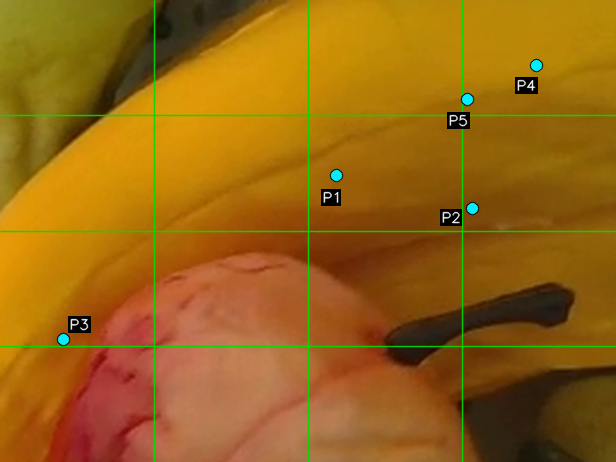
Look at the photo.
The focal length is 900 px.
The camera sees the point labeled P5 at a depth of 3.9 in.
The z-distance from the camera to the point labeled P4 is 3.7 in.
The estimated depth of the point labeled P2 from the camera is 4.4 in.
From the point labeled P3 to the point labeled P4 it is 2.6 in.
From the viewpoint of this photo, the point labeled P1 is 4.2 in away.
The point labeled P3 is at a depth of 4.6 in.
